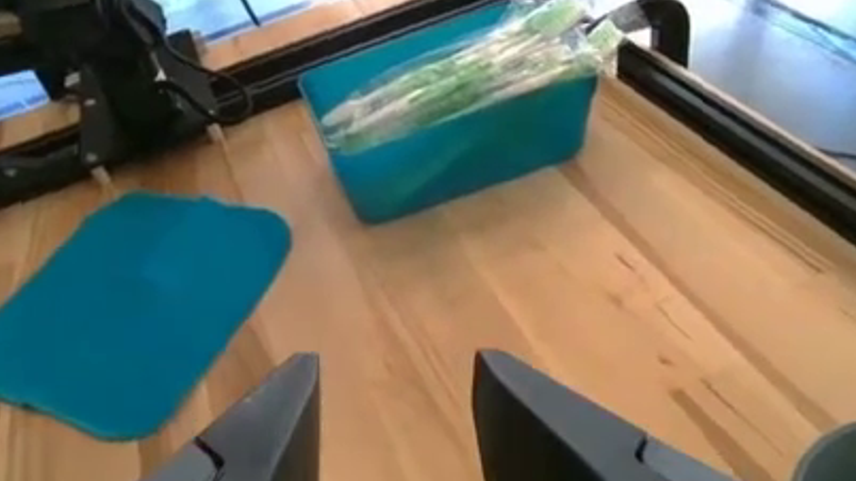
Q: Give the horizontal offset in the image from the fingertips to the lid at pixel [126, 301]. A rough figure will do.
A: About 16 centimetres left, I think.
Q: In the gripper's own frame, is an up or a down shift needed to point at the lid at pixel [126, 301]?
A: Move the gripper down.
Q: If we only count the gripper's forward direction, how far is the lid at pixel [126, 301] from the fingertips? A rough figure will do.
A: Roughly 34 centimetres ahead of the tips.
